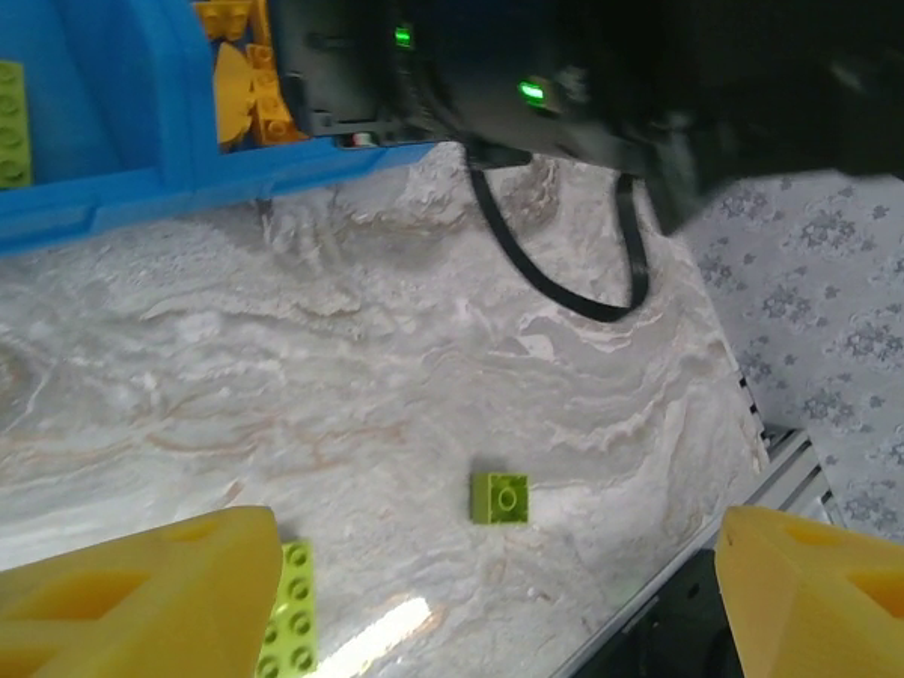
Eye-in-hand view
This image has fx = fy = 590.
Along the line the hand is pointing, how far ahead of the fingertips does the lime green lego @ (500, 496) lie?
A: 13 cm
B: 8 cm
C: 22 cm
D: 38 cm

C

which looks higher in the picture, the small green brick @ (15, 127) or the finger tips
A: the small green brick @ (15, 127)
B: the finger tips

A

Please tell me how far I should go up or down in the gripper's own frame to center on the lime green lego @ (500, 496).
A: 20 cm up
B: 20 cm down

B

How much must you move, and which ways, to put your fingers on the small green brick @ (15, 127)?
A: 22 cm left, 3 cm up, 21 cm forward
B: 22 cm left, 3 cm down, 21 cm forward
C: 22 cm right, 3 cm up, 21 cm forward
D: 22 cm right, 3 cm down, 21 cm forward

A

